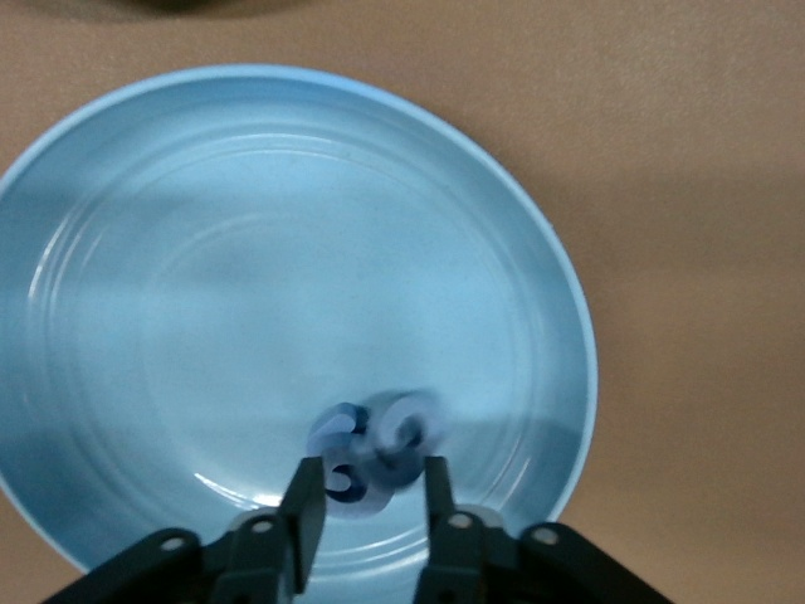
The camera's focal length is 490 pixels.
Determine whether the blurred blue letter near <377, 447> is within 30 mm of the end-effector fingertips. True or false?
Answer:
True.
